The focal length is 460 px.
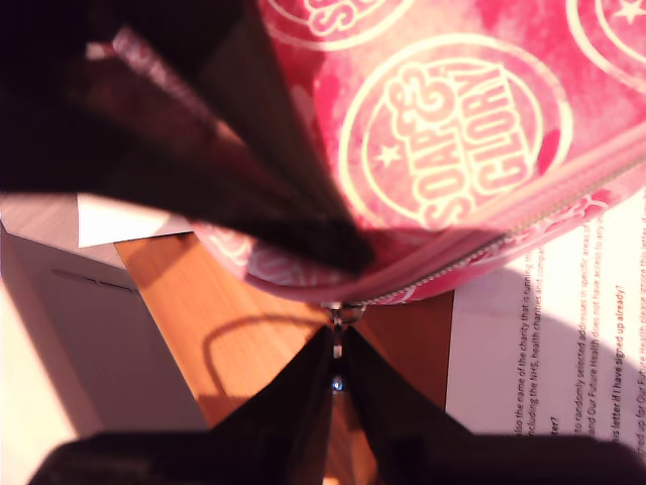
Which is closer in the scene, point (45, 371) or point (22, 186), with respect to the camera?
point (22, 186)

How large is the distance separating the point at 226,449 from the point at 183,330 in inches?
7.01

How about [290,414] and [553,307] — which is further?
[553,307]

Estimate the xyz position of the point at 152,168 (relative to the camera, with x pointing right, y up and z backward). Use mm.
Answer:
(-34, 15, -89)

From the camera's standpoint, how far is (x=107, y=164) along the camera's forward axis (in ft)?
0.281

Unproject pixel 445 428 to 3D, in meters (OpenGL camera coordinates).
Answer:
(0.020, -0.032, -0.079)

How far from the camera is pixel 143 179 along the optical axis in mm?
91

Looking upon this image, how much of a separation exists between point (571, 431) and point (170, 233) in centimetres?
19.6

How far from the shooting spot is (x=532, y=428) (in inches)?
6.97

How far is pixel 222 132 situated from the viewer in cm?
9.5

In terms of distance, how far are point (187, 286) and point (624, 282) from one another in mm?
191

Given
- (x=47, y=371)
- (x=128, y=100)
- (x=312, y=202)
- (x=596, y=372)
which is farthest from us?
(x=47, y=371)

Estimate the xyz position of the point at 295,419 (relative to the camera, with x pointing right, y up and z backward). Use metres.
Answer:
(-0.006, -0.031, -0.082)

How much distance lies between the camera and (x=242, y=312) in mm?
216

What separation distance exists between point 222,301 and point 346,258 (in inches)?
4.74

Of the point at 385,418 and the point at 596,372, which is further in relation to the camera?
the point at 596,372

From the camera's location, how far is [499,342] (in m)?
0.186

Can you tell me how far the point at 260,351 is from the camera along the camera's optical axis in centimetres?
21.1

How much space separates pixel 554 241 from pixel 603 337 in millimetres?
41

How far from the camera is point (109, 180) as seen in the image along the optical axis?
0.089 metres

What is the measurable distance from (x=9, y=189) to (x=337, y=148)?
71 millimetres

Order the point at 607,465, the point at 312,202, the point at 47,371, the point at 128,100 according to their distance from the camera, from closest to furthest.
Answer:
the point at 607,465
the point at 128,100
the point at 312,202
the point at 47,371

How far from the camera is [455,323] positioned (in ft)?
0.626
